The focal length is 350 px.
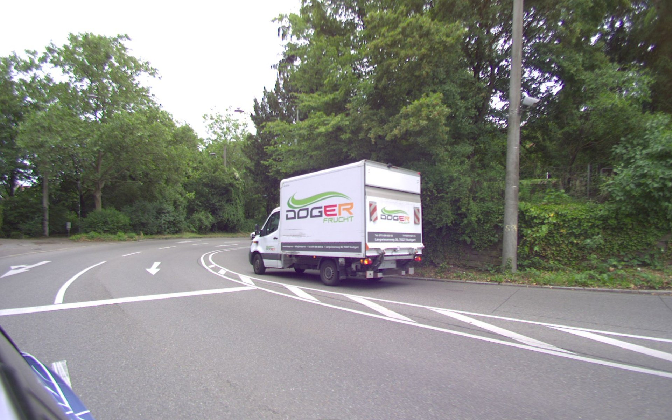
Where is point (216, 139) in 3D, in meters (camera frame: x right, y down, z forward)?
(-16.30, -9.55, 49.81)

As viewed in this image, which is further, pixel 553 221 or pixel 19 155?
pixel 19 155

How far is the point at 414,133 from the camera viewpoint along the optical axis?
1083cm

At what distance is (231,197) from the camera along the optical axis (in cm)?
4436

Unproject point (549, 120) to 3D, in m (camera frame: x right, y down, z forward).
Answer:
(7.55, -2.98, 12.07)

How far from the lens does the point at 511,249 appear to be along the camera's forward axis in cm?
947

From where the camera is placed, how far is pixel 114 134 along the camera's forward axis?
951 inches

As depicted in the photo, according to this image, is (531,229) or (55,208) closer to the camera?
(531,229)

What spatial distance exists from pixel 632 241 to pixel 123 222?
33.0 meters

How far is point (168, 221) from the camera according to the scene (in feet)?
114

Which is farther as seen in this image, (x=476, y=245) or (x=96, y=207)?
(x=96, y=207)

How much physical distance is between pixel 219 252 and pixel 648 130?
2468cm

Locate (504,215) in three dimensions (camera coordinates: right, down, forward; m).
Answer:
(5.11, 0.19, 10.25)

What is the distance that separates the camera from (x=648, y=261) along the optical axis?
27.3ft

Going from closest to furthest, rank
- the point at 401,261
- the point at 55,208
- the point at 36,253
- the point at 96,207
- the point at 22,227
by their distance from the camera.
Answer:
the point at 401,261 < the point at 36,253 < the point at 22,227 < the point at 55,208 < the point at 96,207

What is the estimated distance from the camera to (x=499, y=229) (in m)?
10.3

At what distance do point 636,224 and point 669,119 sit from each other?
270 centimetres

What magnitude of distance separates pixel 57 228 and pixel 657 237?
125ft

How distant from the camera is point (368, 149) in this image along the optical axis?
487 inches

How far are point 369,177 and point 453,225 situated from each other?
162 inches

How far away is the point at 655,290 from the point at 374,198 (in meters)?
6.19

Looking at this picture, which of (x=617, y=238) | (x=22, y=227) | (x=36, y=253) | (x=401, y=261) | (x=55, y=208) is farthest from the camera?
(x=55, y=208)

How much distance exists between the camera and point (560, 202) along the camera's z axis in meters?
9.73
